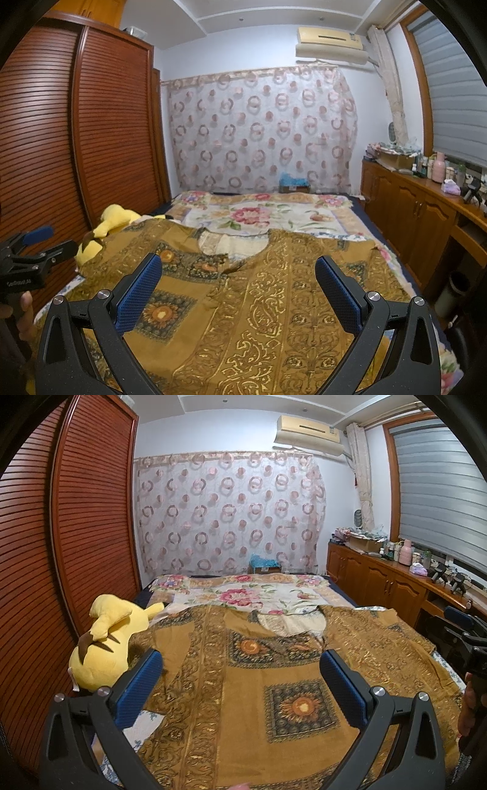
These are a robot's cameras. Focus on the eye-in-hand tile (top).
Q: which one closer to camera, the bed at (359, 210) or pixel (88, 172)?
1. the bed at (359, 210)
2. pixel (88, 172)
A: 2. pixel (88, 172)
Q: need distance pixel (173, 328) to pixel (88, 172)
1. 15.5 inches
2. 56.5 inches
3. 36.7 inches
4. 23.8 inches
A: 3. 36.7 inches
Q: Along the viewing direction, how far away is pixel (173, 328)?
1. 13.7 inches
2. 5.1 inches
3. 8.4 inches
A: 3. 8.4 inches
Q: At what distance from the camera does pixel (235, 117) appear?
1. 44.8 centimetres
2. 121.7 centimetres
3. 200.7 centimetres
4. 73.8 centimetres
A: 3. 200.7 centimetres
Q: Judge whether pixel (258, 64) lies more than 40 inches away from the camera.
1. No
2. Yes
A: 2. Yes
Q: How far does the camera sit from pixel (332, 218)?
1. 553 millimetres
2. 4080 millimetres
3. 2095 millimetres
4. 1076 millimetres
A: 4. 1076 millimetres
